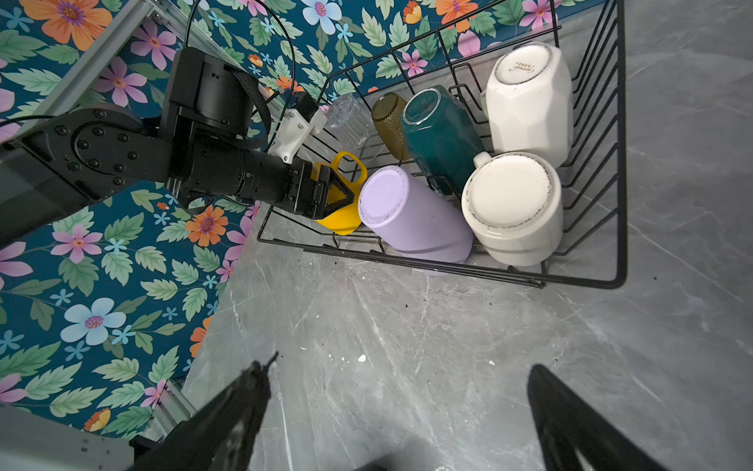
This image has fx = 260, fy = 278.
When the rack at (589,259) and the lilac tumbler are compared, the object farther from the robot's fingertips is the rack.
When the yellow mug at (343,221) and the white mug at (511,201) are compared, the object closer to the robot's fingertips is the white mug.
